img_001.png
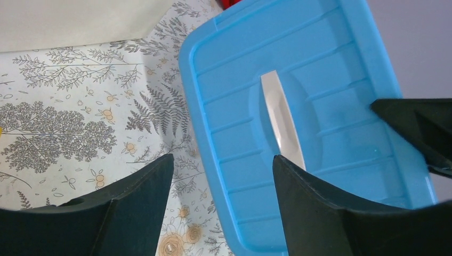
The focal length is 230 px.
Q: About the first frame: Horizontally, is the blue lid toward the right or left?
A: right
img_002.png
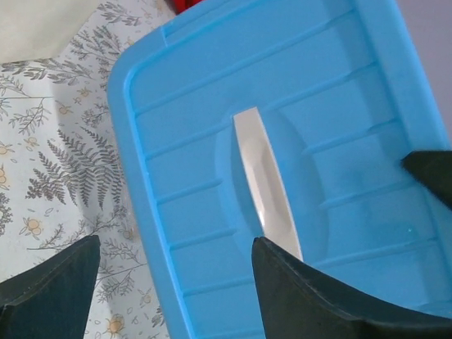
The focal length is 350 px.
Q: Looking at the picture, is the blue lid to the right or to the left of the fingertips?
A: right
